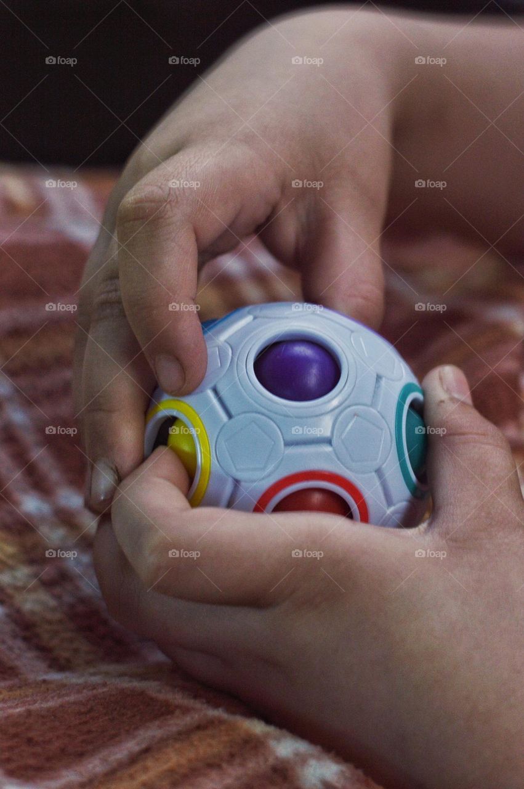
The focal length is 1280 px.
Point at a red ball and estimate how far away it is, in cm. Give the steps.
Location: (314, 502)
Edges: (279, 501), (348, 504)
Size in the image = sqrt((348 - 279)**2 + (504 - 501)**2) = 69 px
True size ~ 1.7 cm
Distance = focal length * true size / size in the image = 1280 * 1.7 / 69 = 31.5 cm
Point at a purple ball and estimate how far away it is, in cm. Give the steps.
Location: (297, 370)
Edges: (253, 365), (340, 375)
Size in the image = sqrt((340 - 253)**2 + (375 - 365)**2) = 88 px
True size ~ 2.2 cm
Distance = focal length * true size / size in the image = 1280 * 2.2 / 88 = 32.0 cm
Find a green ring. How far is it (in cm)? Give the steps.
Location: (400, 441)
Edges: (403, 386), (411, 495)
Size in the image = sqrt((411 - 403)**2 + (495 - 386)**2) = 109 px
True size ~ 2.8 cm
Distance = focal length * true size / size in the image = 1280 * 2.8 / 109 = 32.9 cm
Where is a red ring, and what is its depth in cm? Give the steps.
Location: (314, 479)
Edges: (264, 490), (362, 494)
Size in the image = sqrt((362 - 264)**2 + (494 - 490)**2) = 98 px
True size ~ 2.4 cm
Distance = focal length * true size / size in the image = 1280 * 2.4 / 98 = 31.3 cm
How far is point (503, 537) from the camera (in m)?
0.32
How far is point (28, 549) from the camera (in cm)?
37.6
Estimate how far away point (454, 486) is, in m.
0.33
